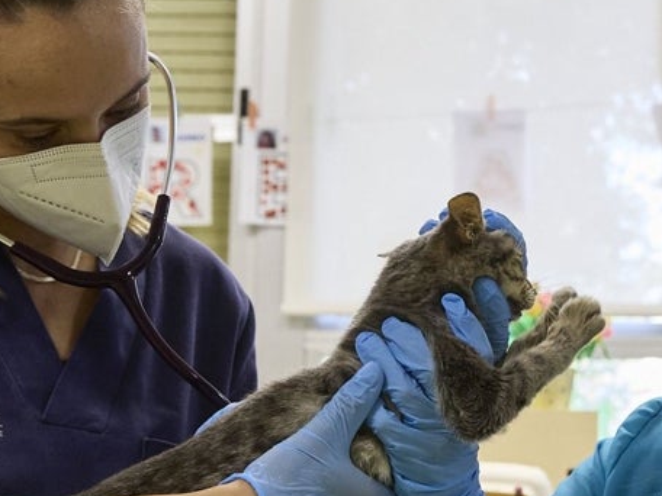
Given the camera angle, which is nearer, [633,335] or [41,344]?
[41,344]

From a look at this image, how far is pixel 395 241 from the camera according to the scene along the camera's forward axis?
5.09 metres

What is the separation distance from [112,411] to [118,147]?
1.03 feet

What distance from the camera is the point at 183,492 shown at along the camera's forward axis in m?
1.44

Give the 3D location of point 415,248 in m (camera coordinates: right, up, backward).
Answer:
(0.11, 0.00, -1.75)

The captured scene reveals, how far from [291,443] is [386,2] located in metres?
4.03

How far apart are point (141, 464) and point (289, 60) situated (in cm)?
385

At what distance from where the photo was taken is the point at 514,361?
164cm

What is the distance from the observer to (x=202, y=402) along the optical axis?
5.55 ft

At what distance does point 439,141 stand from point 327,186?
1.52 feet

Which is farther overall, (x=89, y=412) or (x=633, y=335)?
(x=633, y=335)

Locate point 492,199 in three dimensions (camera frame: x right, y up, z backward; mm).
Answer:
(615, 183, -5052)

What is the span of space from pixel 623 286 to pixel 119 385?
145 inches

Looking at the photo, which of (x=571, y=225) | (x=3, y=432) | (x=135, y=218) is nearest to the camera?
(x=3, y=432)

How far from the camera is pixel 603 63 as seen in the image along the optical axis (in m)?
5.13

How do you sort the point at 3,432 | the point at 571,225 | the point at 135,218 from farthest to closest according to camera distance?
the point at 571,225
the point at 135,218
the point at 3,432

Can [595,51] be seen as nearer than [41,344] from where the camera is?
No

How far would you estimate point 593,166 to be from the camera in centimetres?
506

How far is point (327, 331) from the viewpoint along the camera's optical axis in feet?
16.6

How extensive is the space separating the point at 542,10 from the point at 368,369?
3918 mm

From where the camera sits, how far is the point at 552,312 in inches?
68.6

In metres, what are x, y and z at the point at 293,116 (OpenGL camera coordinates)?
(-0.14, 0.51, -5.15)

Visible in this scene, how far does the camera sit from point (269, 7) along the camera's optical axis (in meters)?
5.23
